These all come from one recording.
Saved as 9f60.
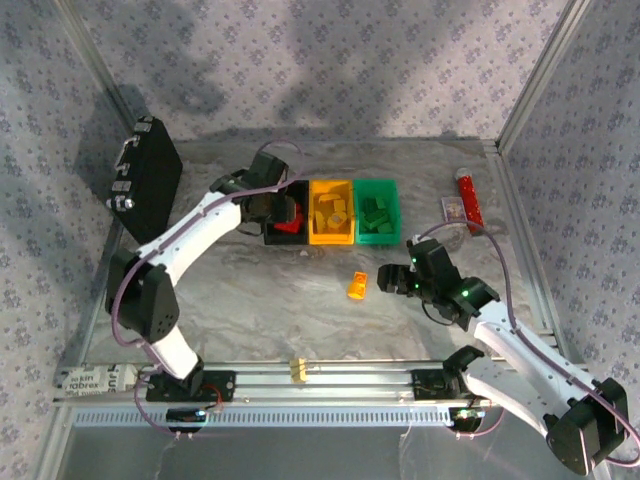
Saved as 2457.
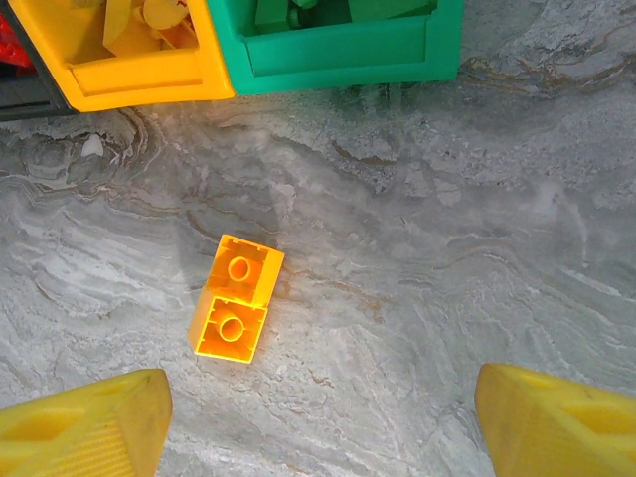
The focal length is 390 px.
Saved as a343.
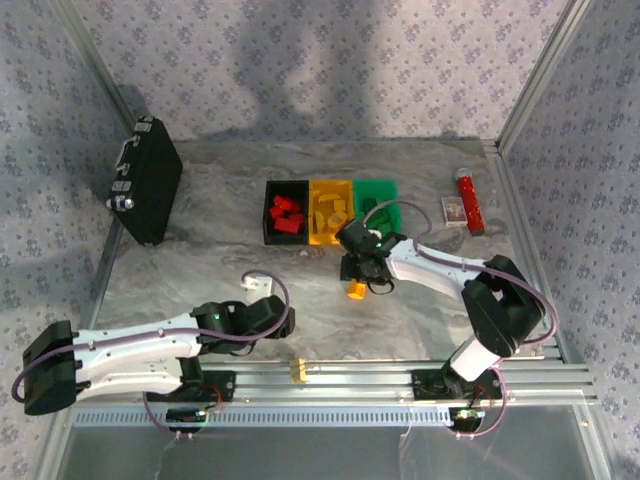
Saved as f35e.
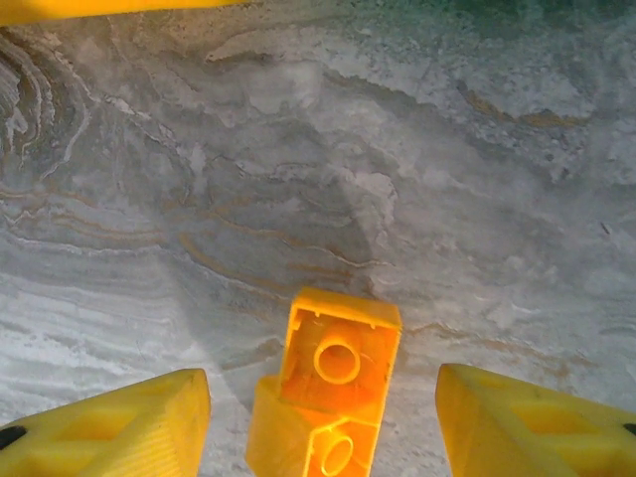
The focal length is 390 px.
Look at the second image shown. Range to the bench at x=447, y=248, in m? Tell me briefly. 0.198 m, roughly.
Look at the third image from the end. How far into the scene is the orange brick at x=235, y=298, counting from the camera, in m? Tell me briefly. Approximately 0.203 m.
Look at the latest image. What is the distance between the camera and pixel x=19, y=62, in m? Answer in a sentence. I'd estimate 0.135 m.
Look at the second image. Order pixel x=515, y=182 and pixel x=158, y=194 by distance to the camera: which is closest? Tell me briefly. Pixel x=515, y=182, I think.
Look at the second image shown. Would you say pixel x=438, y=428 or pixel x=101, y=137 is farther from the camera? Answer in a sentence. Pixel x=101, y=137 is deeper.
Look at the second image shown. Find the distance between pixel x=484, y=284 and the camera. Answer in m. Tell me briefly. Somewhere near 0.190 m.
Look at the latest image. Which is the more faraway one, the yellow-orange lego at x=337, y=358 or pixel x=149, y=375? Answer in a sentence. Pixel x=149, y=375 is further.
